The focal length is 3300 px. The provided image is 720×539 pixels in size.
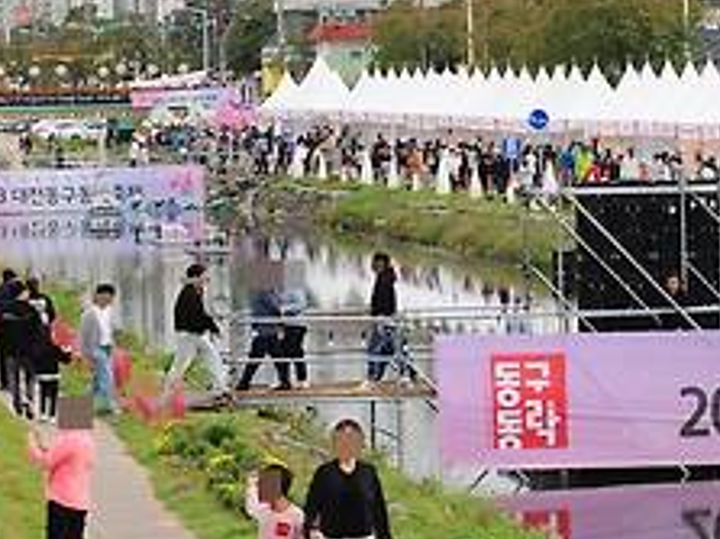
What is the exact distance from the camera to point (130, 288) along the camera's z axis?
6273 cm

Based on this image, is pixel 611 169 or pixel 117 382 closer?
pixel 117 382

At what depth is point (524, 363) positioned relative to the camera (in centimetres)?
3293

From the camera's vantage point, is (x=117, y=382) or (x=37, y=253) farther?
(x=37, y=253)

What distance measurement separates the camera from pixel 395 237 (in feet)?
254

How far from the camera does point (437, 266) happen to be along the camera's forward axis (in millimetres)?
67310

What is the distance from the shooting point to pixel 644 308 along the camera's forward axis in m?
35.4

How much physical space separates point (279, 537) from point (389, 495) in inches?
415

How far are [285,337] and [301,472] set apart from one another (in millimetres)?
6037

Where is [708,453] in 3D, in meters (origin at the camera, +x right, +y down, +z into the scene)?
(3.53, 1.86, 33.38)

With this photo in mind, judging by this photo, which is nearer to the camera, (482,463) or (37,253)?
(482,463)

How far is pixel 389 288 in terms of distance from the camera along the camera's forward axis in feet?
118

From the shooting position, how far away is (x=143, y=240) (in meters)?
78.1

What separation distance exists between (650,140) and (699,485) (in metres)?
43.8

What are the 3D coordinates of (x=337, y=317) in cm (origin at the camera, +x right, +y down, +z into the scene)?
(-23, 50, 3433)

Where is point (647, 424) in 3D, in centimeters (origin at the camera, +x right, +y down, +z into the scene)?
(290, 156, 3327)

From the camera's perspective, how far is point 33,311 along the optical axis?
3478cm

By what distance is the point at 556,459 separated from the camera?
33030mm

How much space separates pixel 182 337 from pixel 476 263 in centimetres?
3234

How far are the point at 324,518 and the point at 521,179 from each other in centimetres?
5894

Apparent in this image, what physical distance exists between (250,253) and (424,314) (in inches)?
1499
